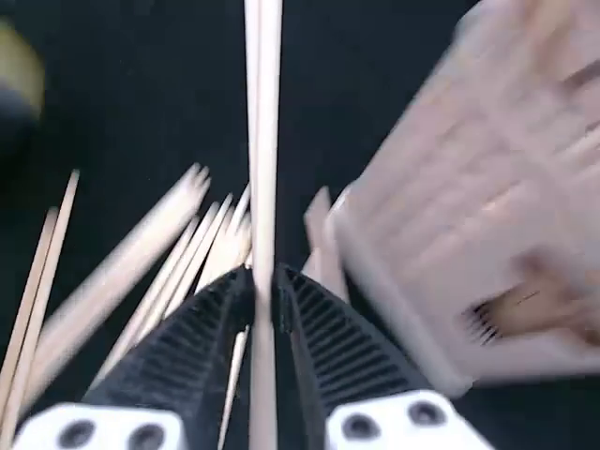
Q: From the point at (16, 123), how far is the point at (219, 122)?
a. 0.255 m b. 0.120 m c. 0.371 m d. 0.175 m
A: b.
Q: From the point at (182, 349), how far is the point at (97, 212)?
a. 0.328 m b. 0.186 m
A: b.
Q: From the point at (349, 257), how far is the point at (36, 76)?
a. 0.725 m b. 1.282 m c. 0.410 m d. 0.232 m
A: d.
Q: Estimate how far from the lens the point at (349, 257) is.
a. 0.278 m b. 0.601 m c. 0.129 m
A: a.
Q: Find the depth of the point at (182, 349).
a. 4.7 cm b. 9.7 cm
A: b.
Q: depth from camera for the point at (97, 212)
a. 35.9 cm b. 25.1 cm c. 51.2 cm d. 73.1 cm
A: b.
